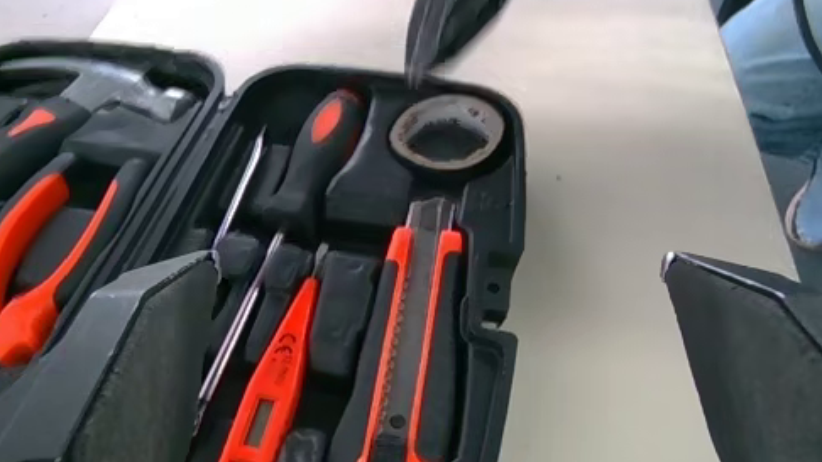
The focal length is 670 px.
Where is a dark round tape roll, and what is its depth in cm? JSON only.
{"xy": [447, 134], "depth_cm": 31.8}
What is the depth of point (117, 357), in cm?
6.8
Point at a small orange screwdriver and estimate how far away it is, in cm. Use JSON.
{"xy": [263, 423], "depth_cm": 21.8}
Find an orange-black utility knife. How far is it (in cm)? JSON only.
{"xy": [400, 390], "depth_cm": 22.4}
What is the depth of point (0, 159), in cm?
29.3
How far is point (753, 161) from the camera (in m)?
0.33
